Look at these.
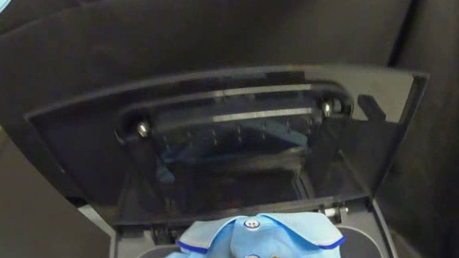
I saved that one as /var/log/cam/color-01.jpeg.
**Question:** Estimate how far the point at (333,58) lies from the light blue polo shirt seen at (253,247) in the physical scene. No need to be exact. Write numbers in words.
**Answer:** seven hundred fifty-five millimetres

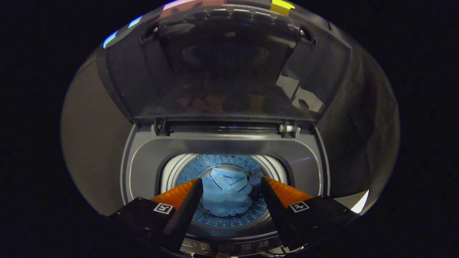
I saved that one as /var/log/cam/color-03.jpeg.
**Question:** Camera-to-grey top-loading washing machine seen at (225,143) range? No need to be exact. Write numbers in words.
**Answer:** two hundred millimetres

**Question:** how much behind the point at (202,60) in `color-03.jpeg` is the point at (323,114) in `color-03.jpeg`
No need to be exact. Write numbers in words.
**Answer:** seventy-five millimetres

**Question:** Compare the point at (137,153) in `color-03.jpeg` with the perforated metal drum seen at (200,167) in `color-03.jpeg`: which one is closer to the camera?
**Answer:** the point at (137,153) in `color-03.jpeg`

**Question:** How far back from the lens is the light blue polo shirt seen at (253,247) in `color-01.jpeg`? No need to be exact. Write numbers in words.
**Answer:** one hundred thirty-two millimetres

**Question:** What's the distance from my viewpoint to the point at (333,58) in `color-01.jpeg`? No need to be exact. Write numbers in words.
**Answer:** seven hundred thirty-nine millimetres

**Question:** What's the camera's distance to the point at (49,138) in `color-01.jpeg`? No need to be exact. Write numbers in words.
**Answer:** two hundred six millimetres

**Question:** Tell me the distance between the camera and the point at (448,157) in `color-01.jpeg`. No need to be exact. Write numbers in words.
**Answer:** six hundred fifteen millimetres

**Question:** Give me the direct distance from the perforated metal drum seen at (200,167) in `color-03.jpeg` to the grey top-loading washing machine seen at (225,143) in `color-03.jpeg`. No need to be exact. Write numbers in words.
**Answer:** ninety-six millimetres

